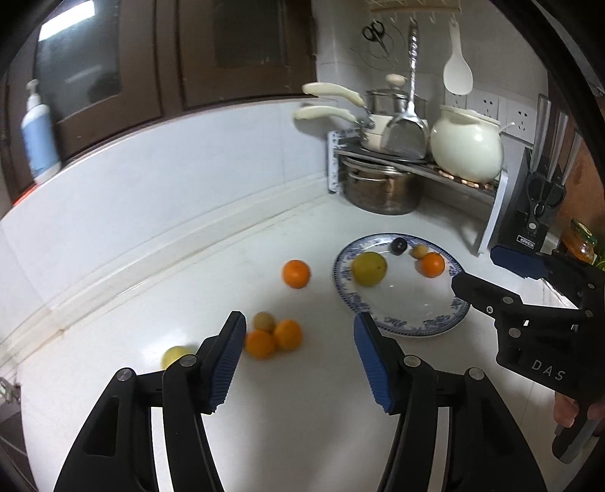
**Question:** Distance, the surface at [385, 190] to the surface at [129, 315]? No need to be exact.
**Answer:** 21 inches

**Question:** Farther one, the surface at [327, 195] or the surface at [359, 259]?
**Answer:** the surface at [327, 195]

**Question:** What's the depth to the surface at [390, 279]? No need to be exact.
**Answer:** 13 inches

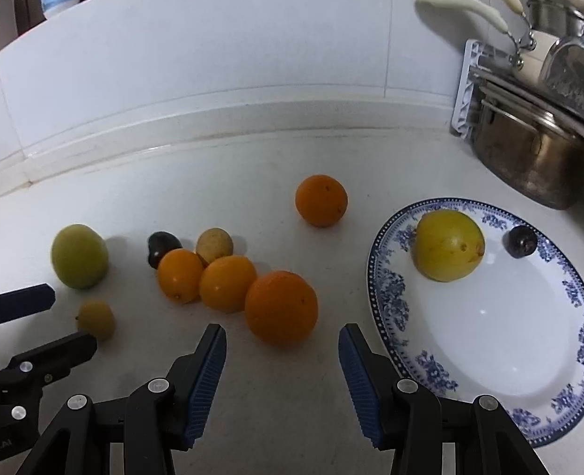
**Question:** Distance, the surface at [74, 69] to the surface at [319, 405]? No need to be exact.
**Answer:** 18 inches

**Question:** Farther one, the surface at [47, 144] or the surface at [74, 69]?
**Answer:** the surface at [47, 144]

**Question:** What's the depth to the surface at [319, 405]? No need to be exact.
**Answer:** 5 inches

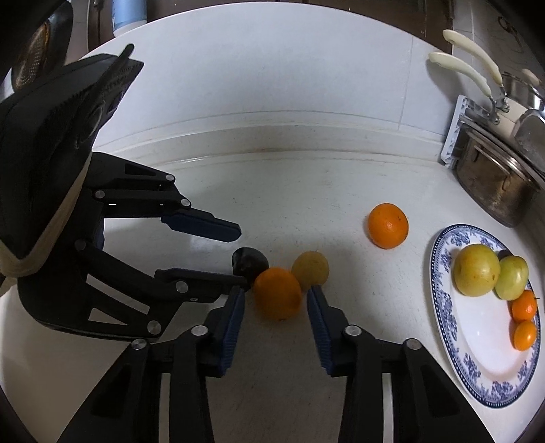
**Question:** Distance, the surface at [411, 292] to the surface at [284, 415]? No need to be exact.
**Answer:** 5 inches

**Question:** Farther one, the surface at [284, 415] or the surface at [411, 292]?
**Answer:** the surface at [411, 292]

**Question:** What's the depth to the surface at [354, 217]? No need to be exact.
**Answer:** 8 inches

